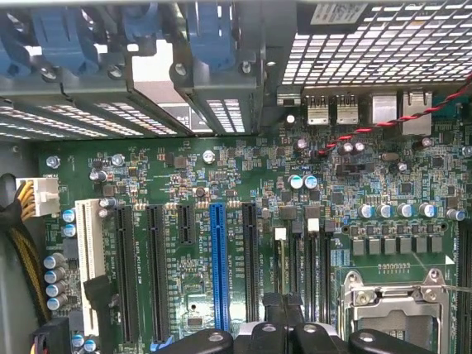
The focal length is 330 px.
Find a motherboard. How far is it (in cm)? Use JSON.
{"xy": [197, 227], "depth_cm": 21.6}
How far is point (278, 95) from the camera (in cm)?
18.4
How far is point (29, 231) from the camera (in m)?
0.197
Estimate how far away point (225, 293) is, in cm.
21.2
